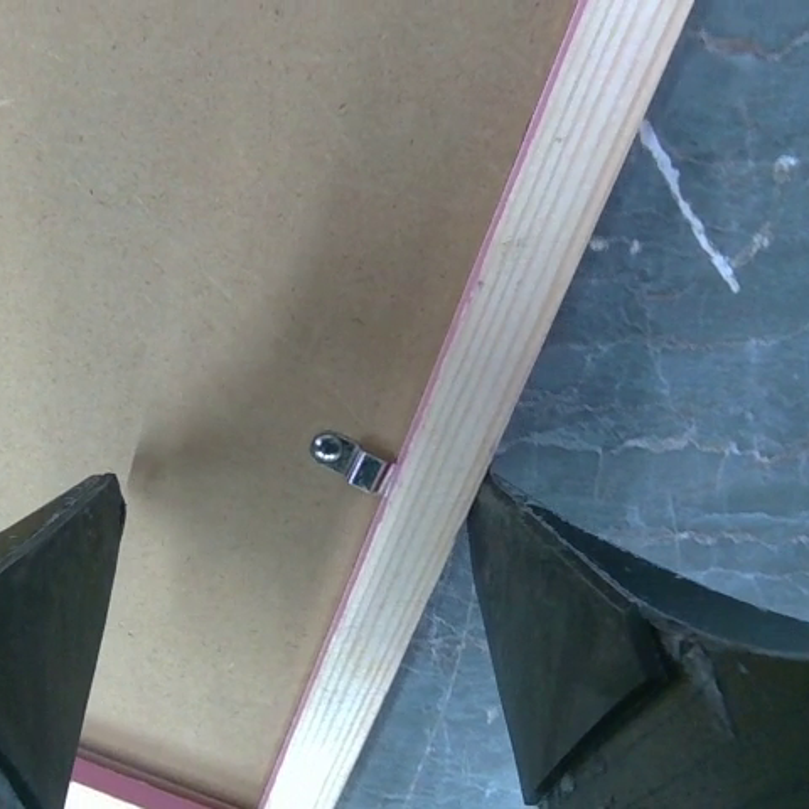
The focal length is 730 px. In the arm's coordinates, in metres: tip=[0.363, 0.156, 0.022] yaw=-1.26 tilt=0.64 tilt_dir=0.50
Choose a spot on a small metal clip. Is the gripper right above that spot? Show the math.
Small metal clip: at (336, 450)
Spot straight below the gripper: (300, 468)
Error right in the picture: about 0.008 m
Error up in the picture: about 0.005 m
Picture right, in the arm's axes = (cos(yaw), sin(yaw)) = (cos(-1.26), sin(-1.26)) = (0.306, -0.952)
Picture up, in the arm's axes = (-sin(yaw), cos(yaw)) = (0.952, 0.306)
Move = error right * picture right + error up * picture up = 0.008 * (0.306, -0.952) + 0.005 * (0.952, 0.306) = (0.007, -0.006) m
New position = tip + move = (0.363, 0.156) + (0.007, -0.006) = (0.370, 0.150) m
Length of the move = sqrt(0.007^2 + (-0.006)^2) = 0.009 m
Lined up (within 0.02 m)? 0.009 < 0.02, so yes
